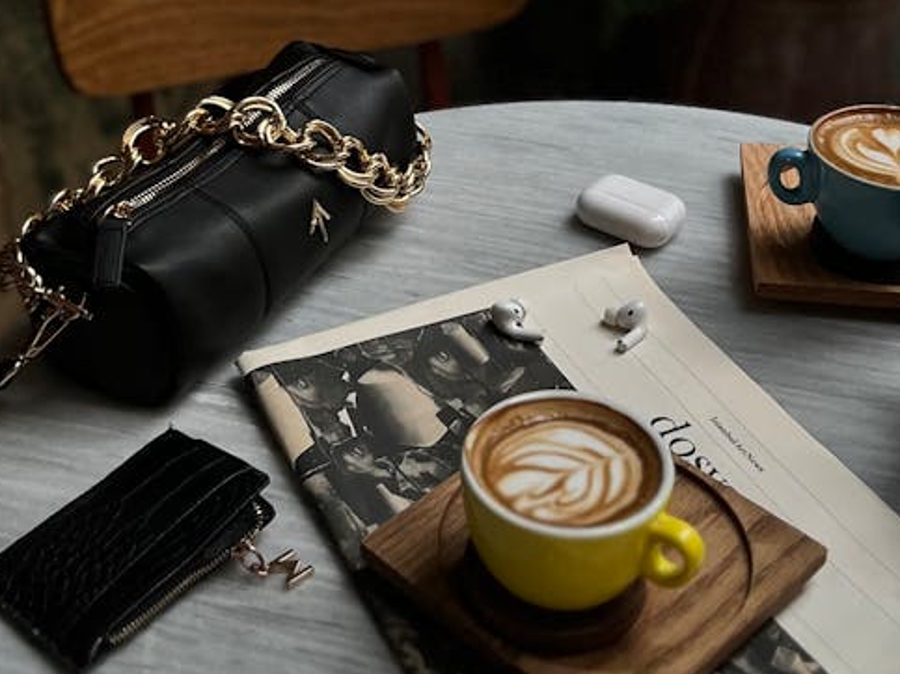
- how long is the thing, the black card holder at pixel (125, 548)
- around 121mm
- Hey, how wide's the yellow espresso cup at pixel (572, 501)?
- around 86mm
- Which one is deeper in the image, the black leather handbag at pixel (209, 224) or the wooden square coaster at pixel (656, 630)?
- the black leather handbag
